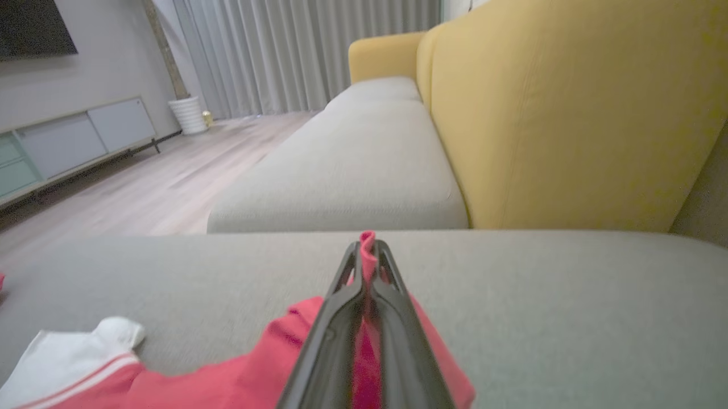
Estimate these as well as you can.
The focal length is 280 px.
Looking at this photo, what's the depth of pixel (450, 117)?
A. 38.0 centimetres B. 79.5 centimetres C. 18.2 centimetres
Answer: B.
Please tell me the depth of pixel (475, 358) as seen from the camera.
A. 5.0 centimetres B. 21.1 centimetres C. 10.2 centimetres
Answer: B.
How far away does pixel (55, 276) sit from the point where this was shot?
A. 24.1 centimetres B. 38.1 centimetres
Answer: B.
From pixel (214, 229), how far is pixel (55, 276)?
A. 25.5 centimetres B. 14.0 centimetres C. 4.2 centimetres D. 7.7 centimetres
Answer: A.
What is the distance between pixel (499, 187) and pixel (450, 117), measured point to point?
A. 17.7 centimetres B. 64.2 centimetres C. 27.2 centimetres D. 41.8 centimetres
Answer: D.
